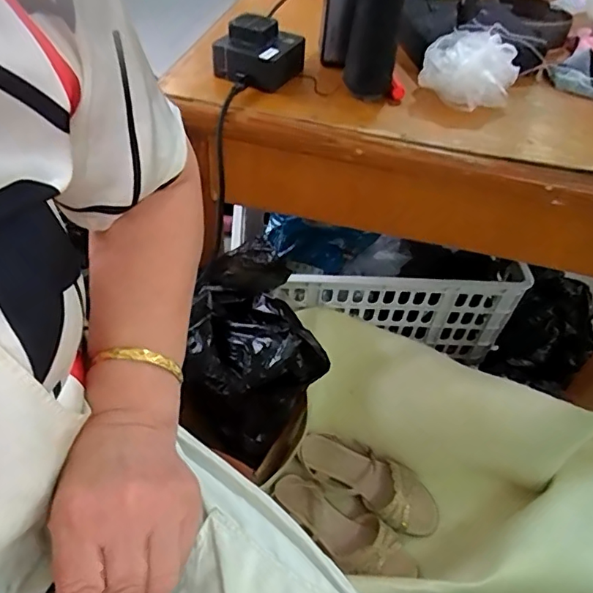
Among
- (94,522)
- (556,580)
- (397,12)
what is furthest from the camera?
(556,580)

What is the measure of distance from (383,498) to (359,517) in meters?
0.05

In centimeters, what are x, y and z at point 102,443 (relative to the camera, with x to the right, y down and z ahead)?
(-11.0, 8.4, 29.1)

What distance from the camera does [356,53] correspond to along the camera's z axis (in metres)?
0.53

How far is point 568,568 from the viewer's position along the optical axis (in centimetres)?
69.7

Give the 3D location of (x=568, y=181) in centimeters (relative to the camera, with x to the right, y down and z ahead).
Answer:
(24.8, -10.4, 47.1)

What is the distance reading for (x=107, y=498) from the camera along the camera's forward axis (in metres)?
0.26

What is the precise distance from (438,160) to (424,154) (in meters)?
0.01

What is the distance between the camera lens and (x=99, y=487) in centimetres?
26.0

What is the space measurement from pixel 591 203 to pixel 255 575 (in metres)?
0.43

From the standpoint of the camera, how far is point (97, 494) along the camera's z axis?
257mm

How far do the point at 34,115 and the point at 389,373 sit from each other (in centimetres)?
71.8

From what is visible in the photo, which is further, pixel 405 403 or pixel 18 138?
pixel 405 403

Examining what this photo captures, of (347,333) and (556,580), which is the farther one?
(347,333)

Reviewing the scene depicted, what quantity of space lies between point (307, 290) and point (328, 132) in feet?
1.16

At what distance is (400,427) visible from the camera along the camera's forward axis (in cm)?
82.8

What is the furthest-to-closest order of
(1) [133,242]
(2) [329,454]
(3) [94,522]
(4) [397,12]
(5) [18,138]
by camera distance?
(2) [329,454] > (4) [397,12] > (1) [133,242] > (3) [94,522] > (5) [18,138]

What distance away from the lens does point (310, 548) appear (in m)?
0.36

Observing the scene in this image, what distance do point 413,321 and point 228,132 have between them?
51.3 centimetres

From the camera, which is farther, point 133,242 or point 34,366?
point 133,242

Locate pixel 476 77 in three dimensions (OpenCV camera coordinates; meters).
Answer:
(0.180, -0.217, 0.522)

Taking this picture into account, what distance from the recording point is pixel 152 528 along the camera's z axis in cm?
26.1

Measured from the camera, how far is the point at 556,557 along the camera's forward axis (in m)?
0.70
